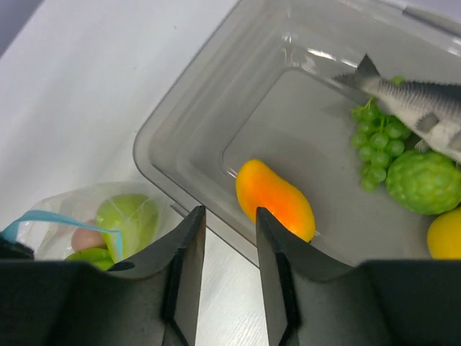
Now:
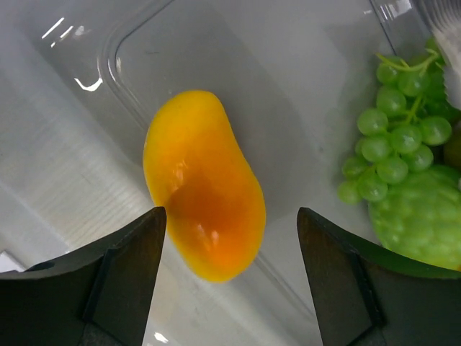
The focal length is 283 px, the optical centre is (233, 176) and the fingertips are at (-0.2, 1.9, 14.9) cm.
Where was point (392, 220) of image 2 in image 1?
[395, 186]
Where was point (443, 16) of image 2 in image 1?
[363, 81]
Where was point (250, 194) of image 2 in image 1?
[296, 200]
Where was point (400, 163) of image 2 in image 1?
[380, 153]
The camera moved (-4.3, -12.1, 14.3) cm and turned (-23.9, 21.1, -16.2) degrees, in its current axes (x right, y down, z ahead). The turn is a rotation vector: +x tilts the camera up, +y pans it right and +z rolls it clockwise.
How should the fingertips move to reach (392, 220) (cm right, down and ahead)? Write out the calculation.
In image 1: (395, 186)
Lens distortion: small
With the camera's turn undone = (395, 186) rotated by (23.9, -21.1, 16.2) degrees = (288, 98)
Parallax in y = 98 - 220 = -122 px
Pixels from centre = 98 - 176 = -78 px
Depth = (focal length * move down - pixels from centre * move ahead) / parallax = (283 * (-12.1) - (-78) * 14.3) / (-122) = (-3424.3 - (-1115.4)) / (-122) = -2308.9 / (-122) = 18.9 cm
Right of the camera = (x - centre x) * depth / focal length = (392 - 233) * 18.9 / 283 = 10.6 cm
Down from the camera = (y - centre y) * depth / focal length = (220 - 176) * 18.9 / 283 = 2.9 cm
From the fingertips = (right, down, depth) - fingertips = (10.6, 2.9, 18.9) - (-0.2, 1.9, 14.9) = (10.8, 1.0, 4.0) cm
Is that point where the fingertips would close? no
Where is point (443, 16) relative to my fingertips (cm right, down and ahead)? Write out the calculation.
In image 1: (363, 81)
Lens distortion: small
With the camera's turn undone = (363, 81) rotated by (23.9, -21.1, 16.2) degrees = (306, -23)
Parallax in x = 306 - 443 = -137 px
Pixels from centre = 306 - 233 = 73 px
Depth = (focal length * move right - pixels from centre * move ahead) / parallax = (283 * (-4.3) - 73 * 14.3) / (-137) = (-1216.9 - 1043.9) / (-137) = -2260.8 / (-137) = 16.5 cm
Right of the camera: about 12.4 cm
Down from the camera: about -9.4 cm
From the fingertips = (right, down, depth) - fingertips = (12.4, -9.4, 16.5) - (-0.2, 1.9, 14.9) = (12.6, -11.3, 1.6) cm
Is that point where the fingertips would close? no
